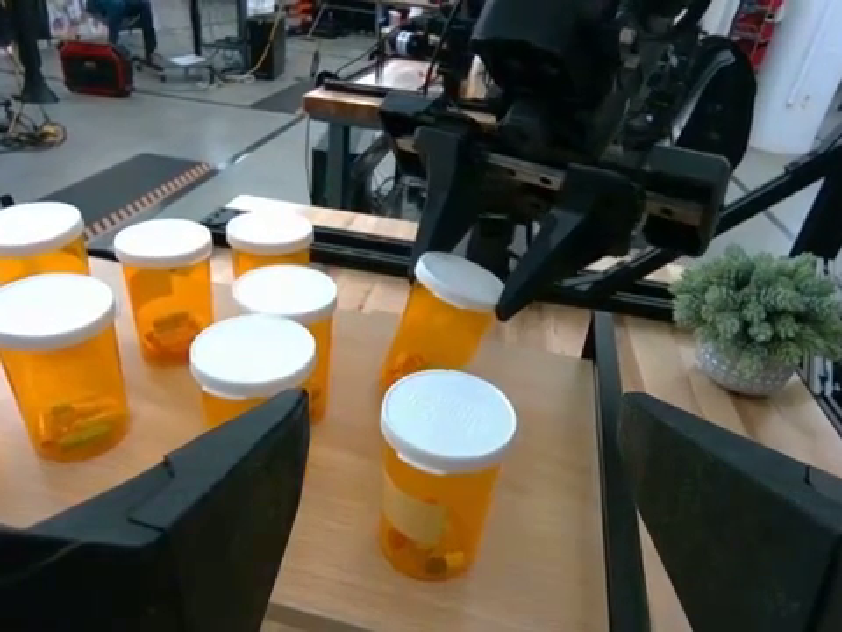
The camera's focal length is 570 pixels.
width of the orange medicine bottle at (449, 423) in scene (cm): 3.7
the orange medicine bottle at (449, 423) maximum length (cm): 7.7
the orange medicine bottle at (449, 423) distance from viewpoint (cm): 18.5
